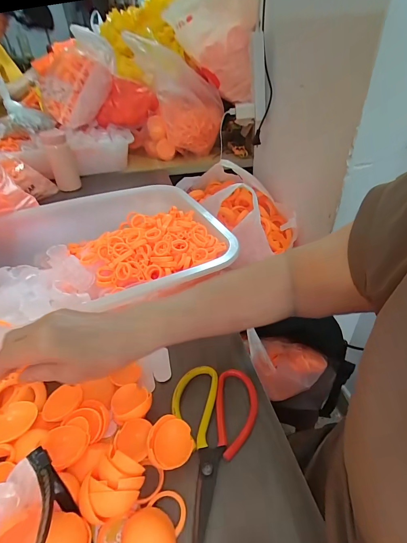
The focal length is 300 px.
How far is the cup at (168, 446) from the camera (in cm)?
28.3
